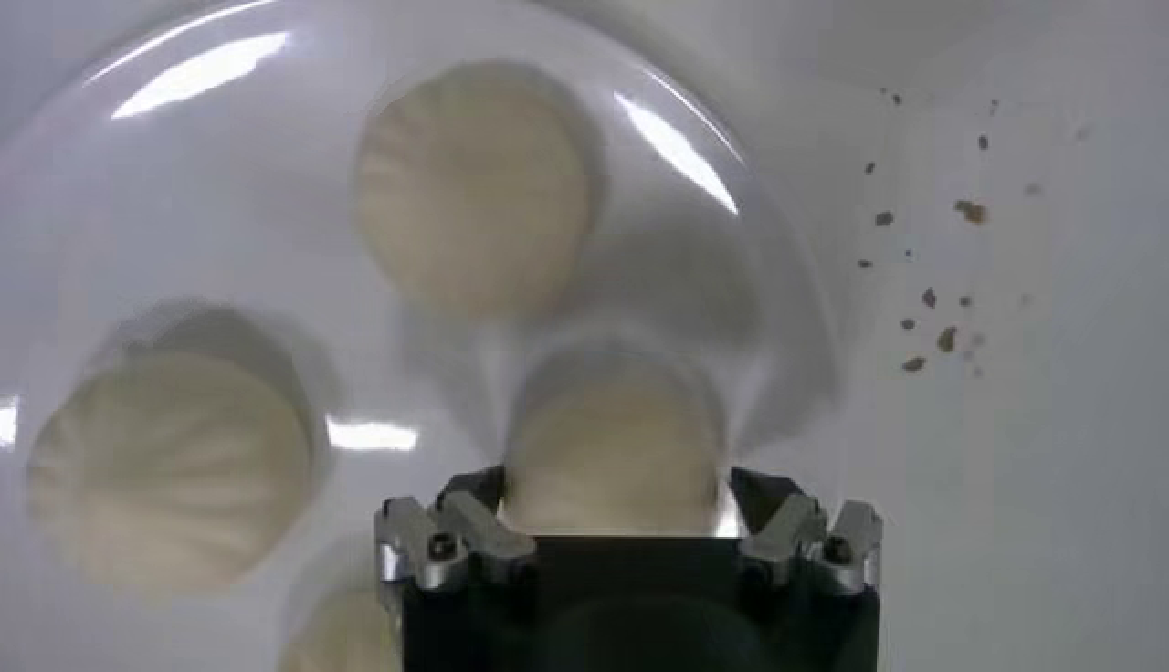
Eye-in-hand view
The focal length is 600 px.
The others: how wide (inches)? ~3.7 inches.
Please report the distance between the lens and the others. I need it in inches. ~8.4 inches.
